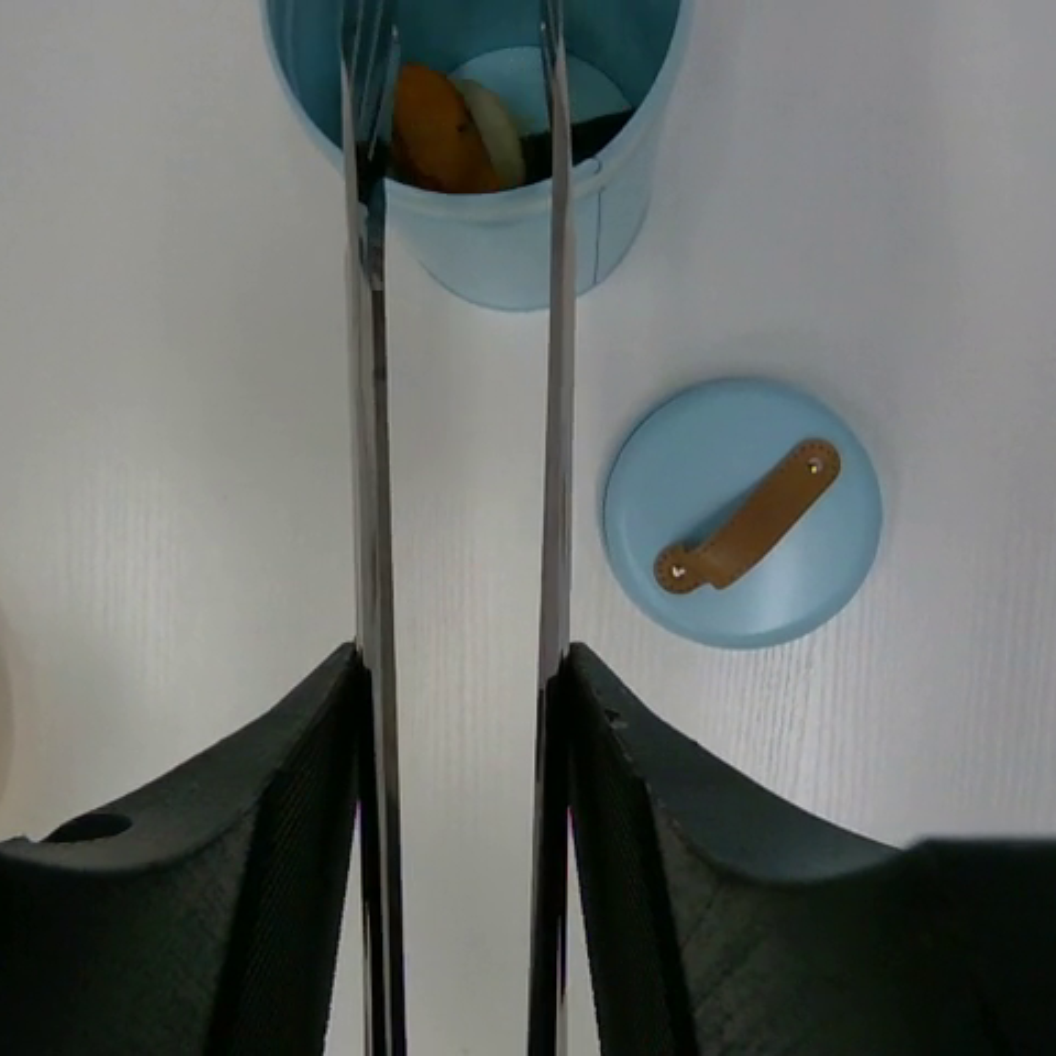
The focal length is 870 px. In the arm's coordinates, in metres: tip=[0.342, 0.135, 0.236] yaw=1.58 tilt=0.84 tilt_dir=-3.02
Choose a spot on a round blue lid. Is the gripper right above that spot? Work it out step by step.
Round blue lid: pixel (694, 463)
Spot straight below the gripper: (533, 562)
Error right in the picture ≈ 0.063 m
Error up in the picture ≈ 0.041 m
Picture right, in the arm's axes = (cos(yaw), sin(yaw)) = (cos(1.58), sin(1.58)) = (-0.009, 1.000)
Picture up, in the arm's axes = (-sin(yaw), cos(yaw)) = (-1.000, -0.009)
Move = error right · picture right + error up · picture up = 0.063 · (-0.009, 1.000) + 0.041 · (-1.000, -0.009) = (-0.042, 0.063) m
New position = tip + move = (0.342, 0.135) + (-0.042, 0.063) = (0.300, 0.198) m
Distance to move = √((-0.042)² + 0.063²) = 0.076 m
Lined up (within 0.02 m)? 0.076 ≥ 0.02, so no
